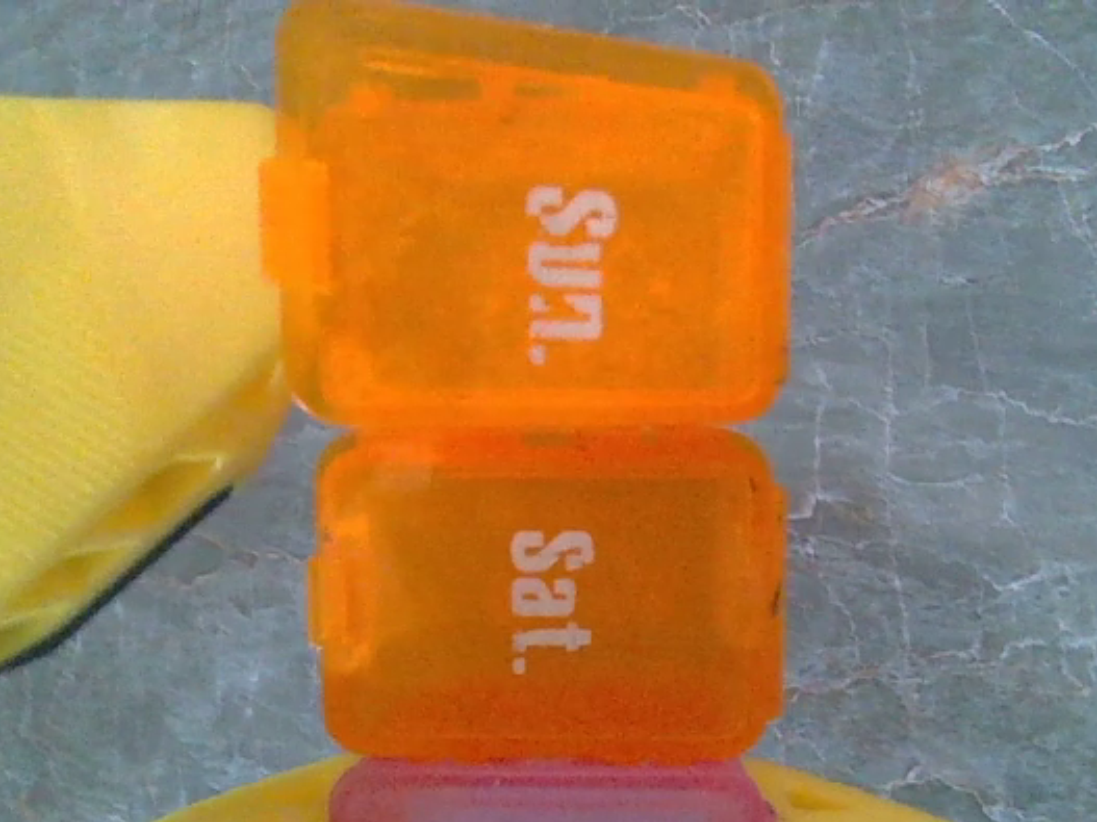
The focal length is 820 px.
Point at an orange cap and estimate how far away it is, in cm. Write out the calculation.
Pixel: (527, 223)
Edge pixels: (263, 213), (789, 213)
Span in pixels = 789 − 263 = 526 px
Real span ≈ 4.2 cm
Depth = focal length × real span / span in pixels = 820 × 4.2 / 526 = 6.5 cm
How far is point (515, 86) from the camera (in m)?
0.065
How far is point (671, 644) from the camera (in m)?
0.068
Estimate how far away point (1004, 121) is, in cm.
17.1
